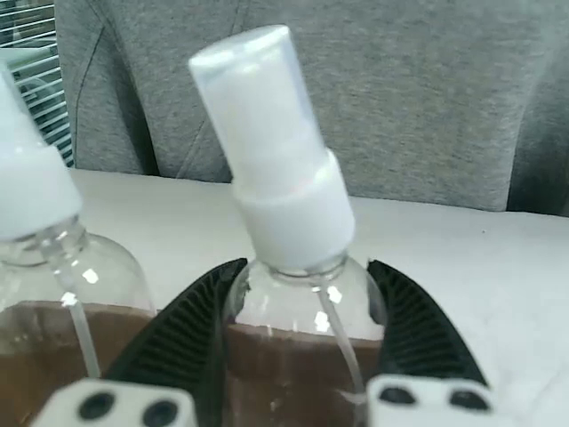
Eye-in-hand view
### please estimate depth for pixel x=139, y=132
(a) 0.210 m
(b) 0.365 m
(c) 0.121 m
(b) 0.365 m

### please estimate depth for pixel x=140, y=59
(a) 0.304 m
(b) 0.203 m
(c) 0.454 m
(d) 0.680 m
(a) 0.304 m

### please estimate depth for pixel x=445, y=240
(a) 0.268 m
(b) 0.574 m
(c) 0.126 m
(a) 0.268 m

